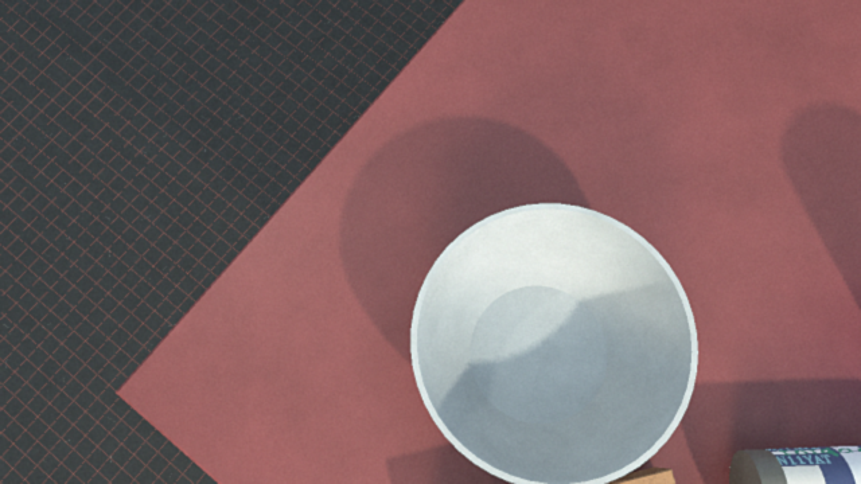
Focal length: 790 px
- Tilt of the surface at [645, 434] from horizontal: 73°
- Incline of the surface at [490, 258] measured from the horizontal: 58°
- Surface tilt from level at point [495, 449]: 62°
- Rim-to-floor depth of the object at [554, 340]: 7 centimeters
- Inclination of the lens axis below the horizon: 76°
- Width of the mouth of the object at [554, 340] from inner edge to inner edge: 16 centimeters
